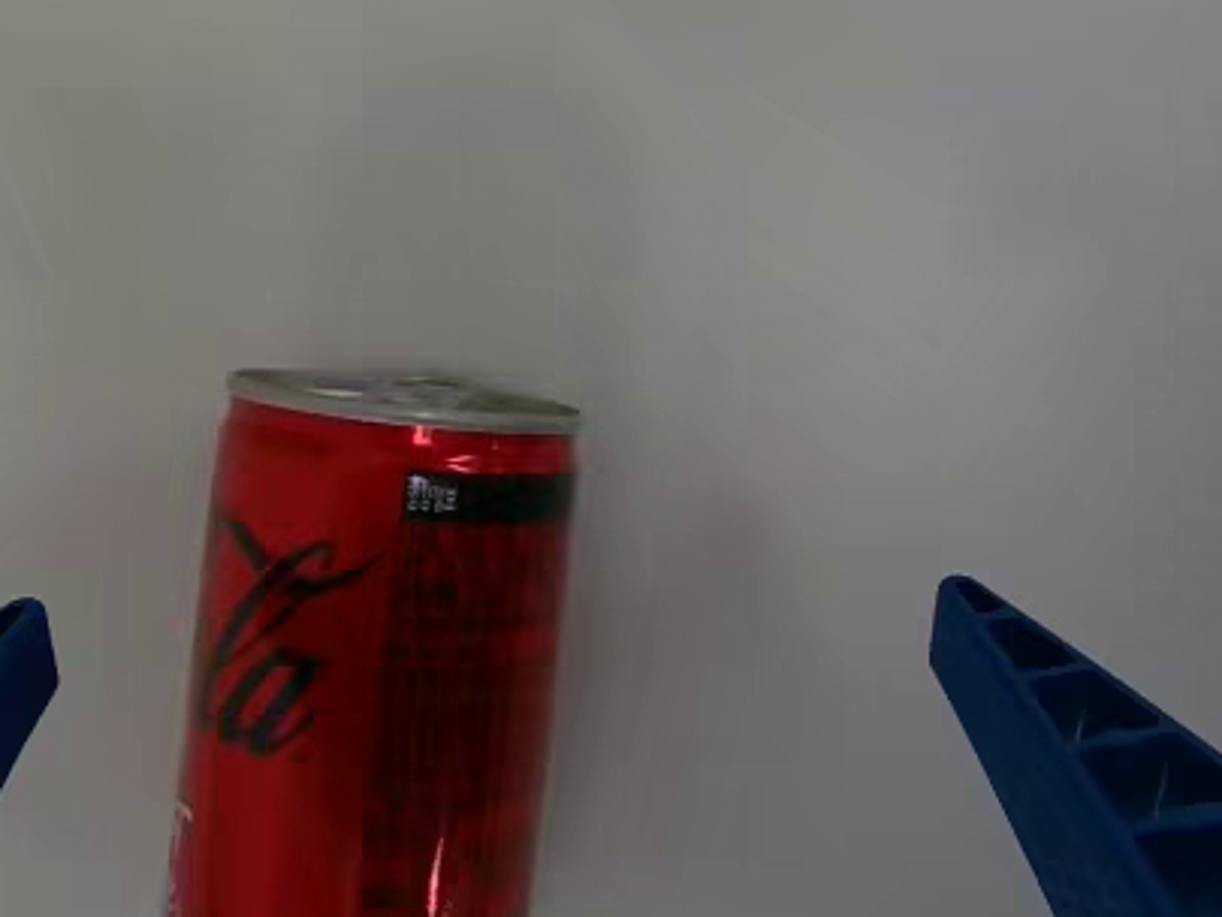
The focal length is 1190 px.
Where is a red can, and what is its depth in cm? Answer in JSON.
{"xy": [366, 791], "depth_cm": 15.2}
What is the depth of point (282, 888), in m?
0.152
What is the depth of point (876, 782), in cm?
18.9
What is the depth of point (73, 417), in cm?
20.4
